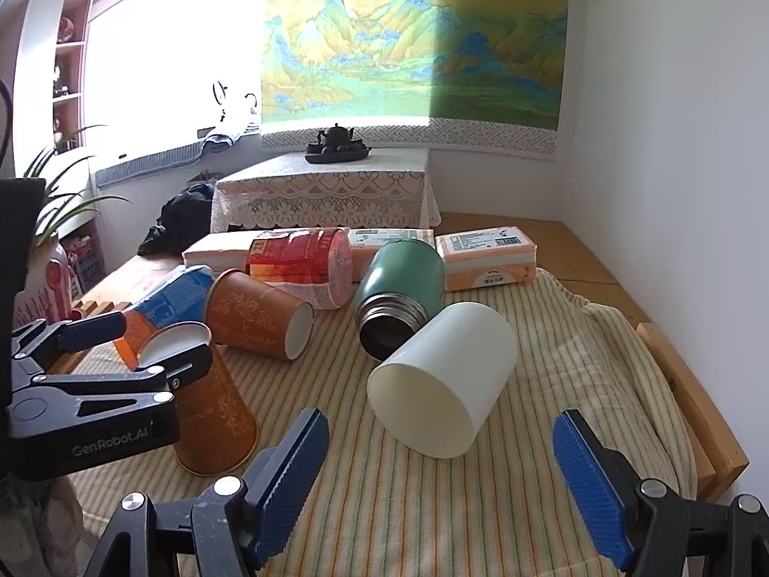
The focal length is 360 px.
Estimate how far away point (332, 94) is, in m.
1.43
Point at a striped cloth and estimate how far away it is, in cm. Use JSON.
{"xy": [471, 552], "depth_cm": 17.4}
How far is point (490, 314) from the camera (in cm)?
26.0
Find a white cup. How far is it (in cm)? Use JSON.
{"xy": [439, 385], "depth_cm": 19.6}
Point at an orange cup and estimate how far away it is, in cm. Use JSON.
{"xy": [247, 314], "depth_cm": 27.4}
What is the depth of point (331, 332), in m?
0.35
